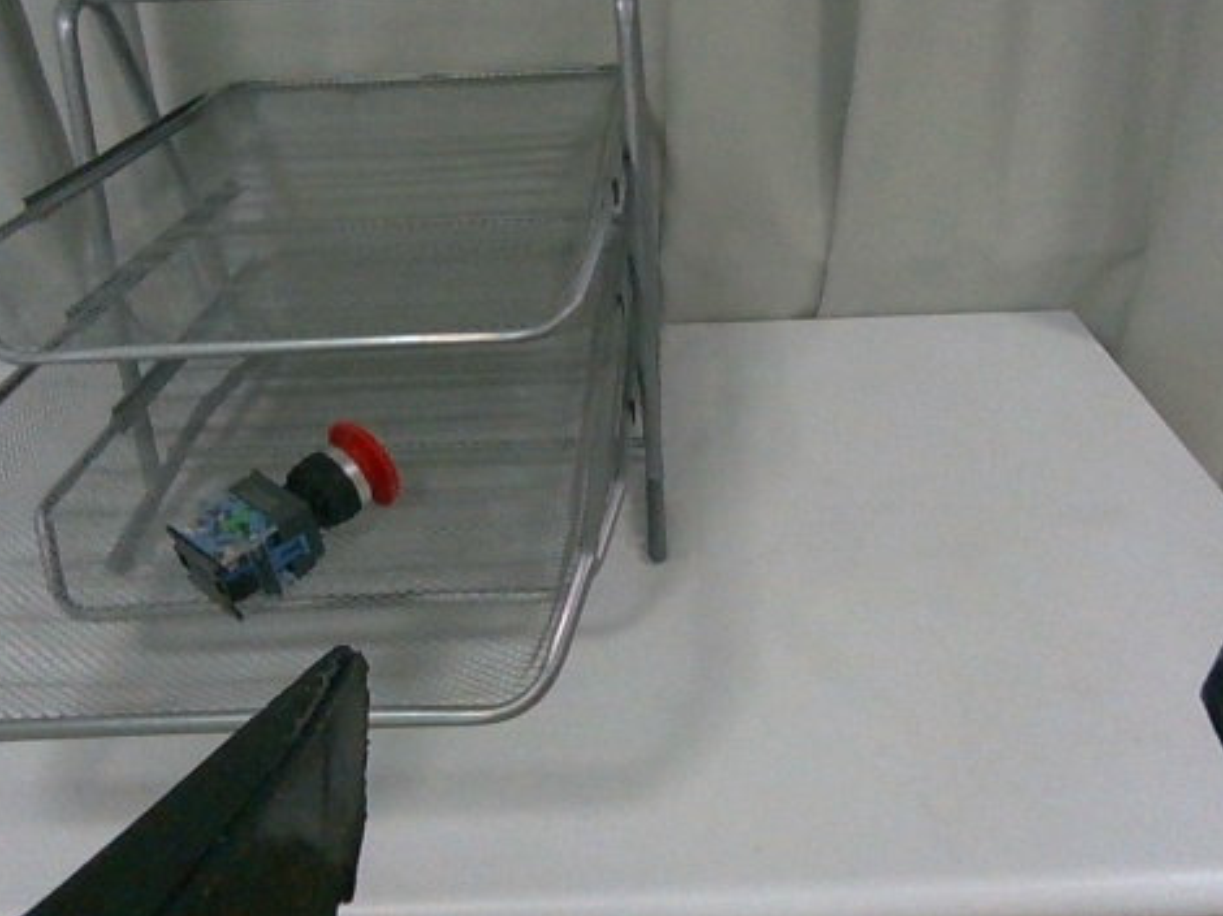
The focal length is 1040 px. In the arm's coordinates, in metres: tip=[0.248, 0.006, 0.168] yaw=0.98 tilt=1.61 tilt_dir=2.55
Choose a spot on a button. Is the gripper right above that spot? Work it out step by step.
Button: pixel (282, 511)
Where the gripper would land: below the image
Offset right in the image ≈ -0.151 m
Offset up in the image ≈ 0.234 m
Image right, in the arm's axes = (cos(yaw), sin(yaw)) = (cos(0.98), sin(0.98)) = (0.557, 0.830)
Image up, in the arm's axes = (-sin(yaw), cos(yaw)) = (-0.830, 0.557)
Move = offset right × image right + offset up × image up = -0.151 × (0.557, 0.830) + 0.234 × (-0.830, 0.557) = (-0.278, 0.005) m
New position = tip + move = (0.248, 0.006) + (-0.278, 0.005) = (-0.030, 0.011) m
Length of the move = √((-0.278)² + 0.005²) = 0.278 m
Lined up (within 0.02 m)? 0.278 ≥ 0.02, so no
